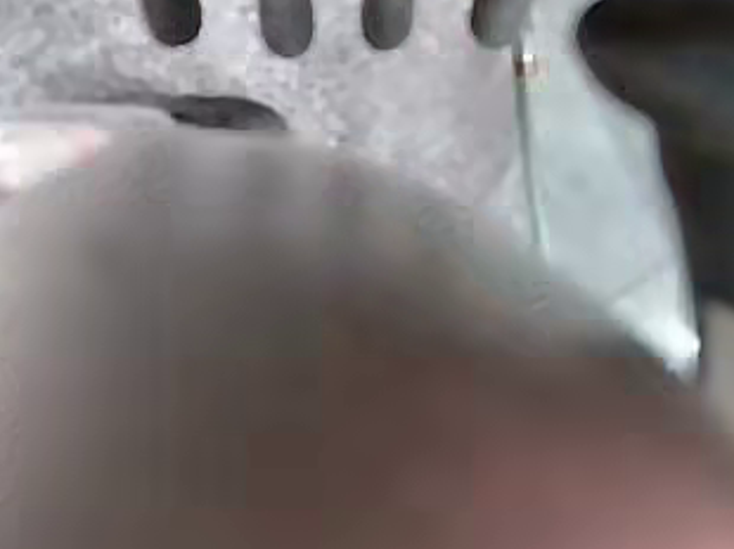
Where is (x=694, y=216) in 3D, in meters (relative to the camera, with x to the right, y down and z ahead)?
(0.033, -0.006, 0.074)

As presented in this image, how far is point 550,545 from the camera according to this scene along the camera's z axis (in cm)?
7.6

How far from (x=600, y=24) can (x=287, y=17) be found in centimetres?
8.6

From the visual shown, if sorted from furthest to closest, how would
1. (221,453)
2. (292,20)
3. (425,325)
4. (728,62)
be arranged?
(292,20) → (425,325) → (221,453) → (728,62)

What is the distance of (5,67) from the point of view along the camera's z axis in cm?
62.0

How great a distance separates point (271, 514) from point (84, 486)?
1.9 cm

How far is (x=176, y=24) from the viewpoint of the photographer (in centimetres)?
13.5

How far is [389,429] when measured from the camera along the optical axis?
8.5 centimetres

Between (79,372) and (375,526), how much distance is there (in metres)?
0.040

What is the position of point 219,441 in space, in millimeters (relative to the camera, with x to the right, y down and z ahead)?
(-16, 18, 82)

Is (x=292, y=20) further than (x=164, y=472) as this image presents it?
Yes

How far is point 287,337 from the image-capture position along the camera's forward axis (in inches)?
3.78

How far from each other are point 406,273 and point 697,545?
0.172ft

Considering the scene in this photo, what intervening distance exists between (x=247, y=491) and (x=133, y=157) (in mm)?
102

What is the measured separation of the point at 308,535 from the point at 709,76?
0.055 metres

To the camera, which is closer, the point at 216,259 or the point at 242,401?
the point at 242,401

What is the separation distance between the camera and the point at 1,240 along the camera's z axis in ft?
0.379

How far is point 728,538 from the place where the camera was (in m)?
0.081

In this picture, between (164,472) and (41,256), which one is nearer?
(164,472)

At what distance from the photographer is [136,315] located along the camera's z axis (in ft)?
0.323

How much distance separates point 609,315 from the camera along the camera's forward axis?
0.397ft

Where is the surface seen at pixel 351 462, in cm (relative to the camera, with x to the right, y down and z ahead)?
(-0.2, 2.0, 8.1)

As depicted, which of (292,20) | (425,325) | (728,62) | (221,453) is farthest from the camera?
(292,20)
